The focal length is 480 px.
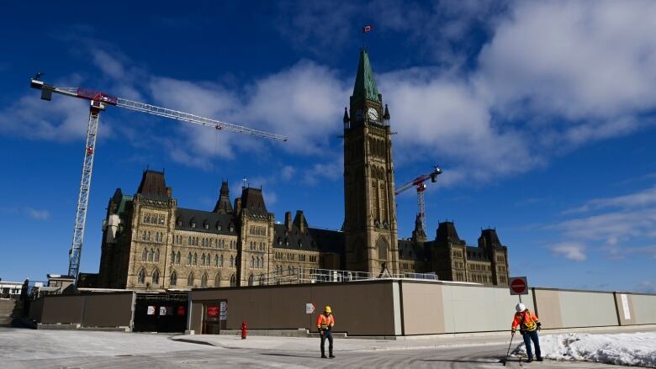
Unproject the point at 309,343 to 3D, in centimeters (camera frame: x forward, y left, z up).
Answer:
(2784, 105, -925)

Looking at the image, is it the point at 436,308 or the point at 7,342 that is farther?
the point at 436,308

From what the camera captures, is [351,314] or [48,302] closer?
[351,314]

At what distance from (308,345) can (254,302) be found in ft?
42.8

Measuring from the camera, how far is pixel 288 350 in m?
23.2

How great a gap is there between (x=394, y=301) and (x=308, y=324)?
6943 mm

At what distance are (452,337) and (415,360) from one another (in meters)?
16.4

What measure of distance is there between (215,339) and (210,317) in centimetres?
971

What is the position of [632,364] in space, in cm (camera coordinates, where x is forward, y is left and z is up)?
(1595, -1016, -600)

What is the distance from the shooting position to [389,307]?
32.2 m

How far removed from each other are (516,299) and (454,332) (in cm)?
811

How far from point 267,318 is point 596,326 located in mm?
31834

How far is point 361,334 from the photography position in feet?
109

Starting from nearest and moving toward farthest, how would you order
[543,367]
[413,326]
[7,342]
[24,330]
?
[543,367]
[7,342]
[413,326]
[24,330]

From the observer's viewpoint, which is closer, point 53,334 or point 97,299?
point 53,334

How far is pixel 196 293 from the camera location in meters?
42.3

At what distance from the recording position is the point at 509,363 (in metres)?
17.1

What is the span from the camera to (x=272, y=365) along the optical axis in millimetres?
16625

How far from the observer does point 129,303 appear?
46.2m

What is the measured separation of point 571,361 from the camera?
1711cm

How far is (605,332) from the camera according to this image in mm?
38781

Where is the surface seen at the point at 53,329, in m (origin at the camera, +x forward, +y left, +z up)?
(48.12, 27.61, -14.63)

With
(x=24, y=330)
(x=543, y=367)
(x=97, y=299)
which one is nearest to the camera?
(x=543, y=367)
